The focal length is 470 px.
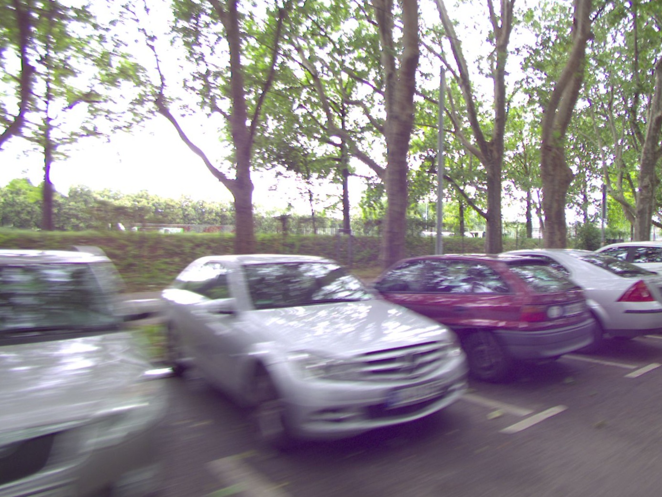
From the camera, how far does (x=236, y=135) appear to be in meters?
15.3

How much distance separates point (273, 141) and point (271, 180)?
2341 millimetres

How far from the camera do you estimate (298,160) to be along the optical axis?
28.6 m

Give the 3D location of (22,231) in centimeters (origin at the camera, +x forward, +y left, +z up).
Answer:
(1740, 1067, 58)

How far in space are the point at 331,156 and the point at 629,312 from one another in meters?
27.8

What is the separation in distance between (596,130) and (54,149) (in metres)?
38.6

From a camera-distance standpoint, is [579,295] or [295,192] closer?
[579,295]

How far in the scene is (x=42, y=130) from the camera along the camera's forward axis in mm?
21283

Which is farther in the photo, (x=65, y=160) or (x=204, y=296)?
(x=65, y=160)

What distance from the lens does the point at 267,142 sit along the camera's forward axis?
2715 centimetres

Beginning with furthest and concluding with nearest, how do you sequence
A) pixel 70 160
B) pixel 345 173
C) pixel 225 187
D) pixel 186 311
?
pixel 345 173 → pixel 70 160 → pixel 225 187 → pixel 186 311

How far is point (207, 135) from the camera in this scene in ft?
67.9

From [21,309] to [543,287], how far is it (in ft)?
16.4

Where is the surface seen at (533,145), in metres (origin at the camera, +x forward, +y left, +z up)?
(14.56, -6.43, 3.15)

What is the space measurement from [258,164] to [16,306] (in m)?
22.1

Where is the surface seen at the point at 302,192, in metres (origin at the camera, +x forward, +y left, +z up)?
(27.45, 1.62, 3.11)

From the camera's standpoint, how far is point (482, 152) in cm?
2400

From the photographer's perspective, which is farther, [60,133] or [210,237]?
[60,133]

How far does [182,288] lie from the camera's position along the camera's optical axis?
19.5 feet

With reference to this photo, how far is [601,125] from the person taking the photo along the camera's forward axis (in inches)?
1575

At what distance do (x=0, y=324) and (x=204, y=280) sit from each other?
6.23 feet

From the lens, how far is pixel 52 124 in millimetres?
20767

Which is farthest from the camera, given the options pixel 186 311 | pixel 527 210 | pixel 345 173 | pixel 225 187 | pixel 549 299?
pixel 527 210
